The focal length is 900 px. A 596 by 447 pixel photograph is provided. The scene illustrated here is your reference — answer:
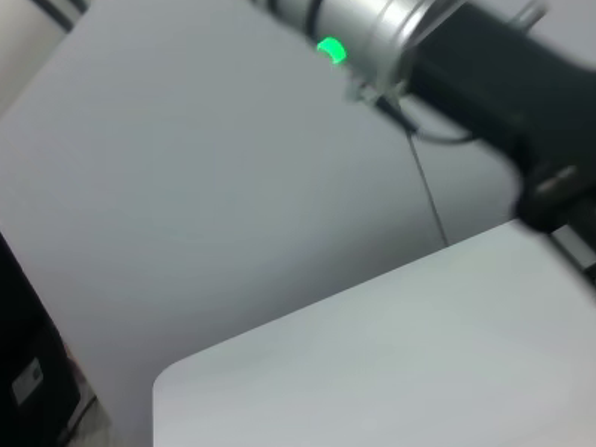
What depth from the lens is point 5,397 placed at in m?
0.939

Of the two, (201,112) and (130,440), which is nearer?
(201,112)

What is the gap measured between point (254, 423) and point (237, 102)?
0.287 meters

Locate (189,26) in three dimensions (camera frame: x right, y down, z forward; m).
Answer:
(-0.094, -0.172, 0.782)

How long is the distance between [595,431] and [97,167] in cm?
49.1

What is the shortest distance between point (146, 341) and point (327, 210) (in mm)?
235

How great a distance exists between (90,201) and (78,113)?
0.291ft

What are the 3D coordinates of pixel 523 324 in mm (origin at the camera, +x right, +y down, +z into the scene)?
(174, 77, 700)

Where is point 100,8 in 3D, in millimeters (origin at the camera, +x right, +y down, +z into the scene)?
(-169, -184, 770)

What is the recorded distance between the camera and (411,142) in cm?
85.2

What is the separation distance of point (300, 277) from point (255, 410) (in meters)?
0.201

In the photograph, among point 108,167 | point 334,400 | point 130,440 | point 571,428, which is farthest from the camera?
point 130,440

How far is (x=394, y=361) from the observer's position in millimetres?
722

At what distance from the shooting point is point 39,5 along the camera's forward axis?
1.437ft

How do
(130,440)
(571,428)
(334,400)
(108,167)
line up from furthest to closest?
(130,440)
(108,167)
(334,400)
(571,428)

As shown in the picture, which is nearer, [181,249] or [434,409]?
[434,409]

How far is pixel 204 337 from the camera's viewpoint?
935 mm

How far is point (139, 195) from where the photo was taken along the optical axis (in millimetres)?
855

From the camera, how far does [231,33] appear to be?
0.788m

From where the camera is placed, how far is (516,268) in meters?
0.769

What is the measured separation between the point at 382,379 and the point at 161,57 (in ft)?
1.108

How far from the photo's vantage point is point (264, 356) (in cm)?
80.2
